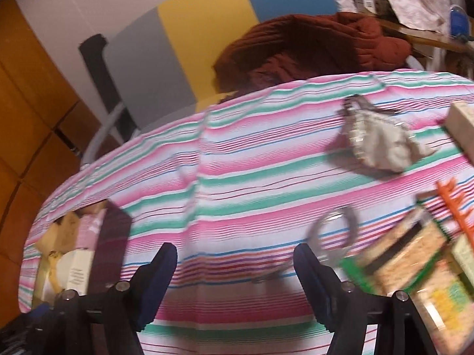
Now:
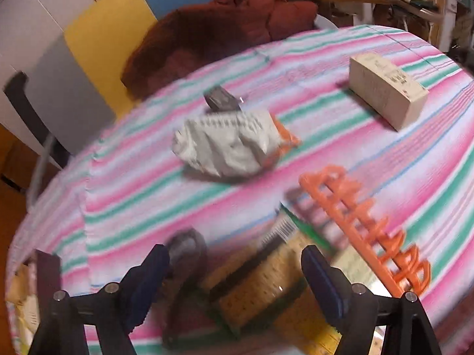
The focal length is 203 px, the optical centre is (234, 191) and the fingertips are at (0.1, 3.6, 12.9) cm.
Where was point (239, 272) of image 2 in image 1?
[395, 246]
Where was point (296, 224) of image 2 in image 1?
[430, 215]
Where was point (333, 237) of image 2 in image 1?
[450, 230]
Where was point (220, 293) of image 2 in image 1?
[380, 262]
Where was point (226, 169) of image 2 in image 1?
[384, 163]
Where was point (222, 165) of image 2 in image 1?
[381, 158]
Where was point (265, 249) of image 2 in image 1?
[412, 230]
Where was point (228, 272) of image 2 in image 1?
[386, 246]
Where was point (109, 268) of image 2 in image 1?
[229, 236]
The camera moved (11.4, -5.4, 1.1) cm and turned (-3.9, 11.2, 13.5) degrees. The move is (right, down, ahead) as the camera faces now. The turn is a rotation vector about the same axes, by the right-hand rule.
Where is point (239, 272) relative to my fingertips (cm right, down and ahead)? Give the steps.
In image 1: (395, 246)
Lens distortion: too large to triangulate
Estimated depth ≈ 14.4 cm
Right of the camera ≈ 0.3 cm
Down from the camera ≈ 6.1 cm
Offset = (right, down, depth) - fingertips = (0.3, 6.1, 14.4) - (0.1, 3.6, 12.9) = (0.2, 2.5, 1.5) cm
Would the fingertips close on that exact spot? no
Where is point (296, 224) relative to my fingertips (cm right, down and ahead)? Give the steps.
In image 1: (430, 215)
Lens distortion: too large to triangulate
Estimated depth ≈ 15.0 cm
Right of the camera ≈ 4.8 cm
Down from the camera ≈ 2.5 cm
Offset = (right, down, depth) - fingertips = (4.8, 2.5, 15.0) - (0.1, 3.6, 12.9) = (4.7, -1.1, 2.1) cm
Would the fingertips close on that exact spot? no
